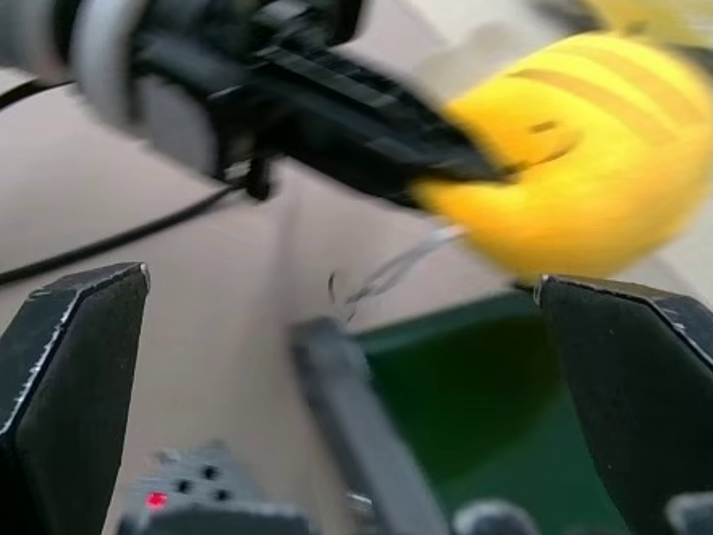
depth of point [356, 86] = 170 millimetres
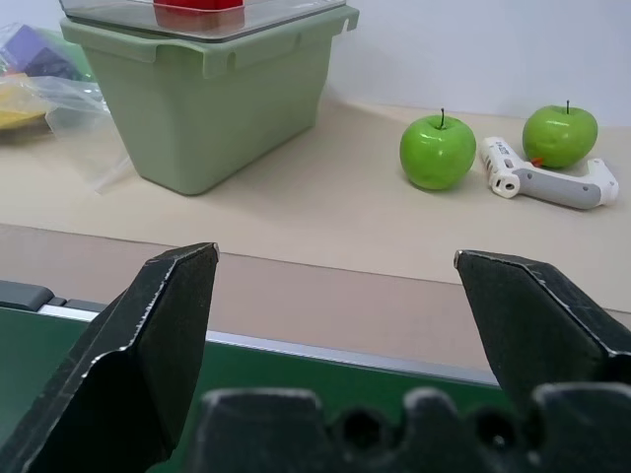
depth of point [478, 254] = 94 millimetres
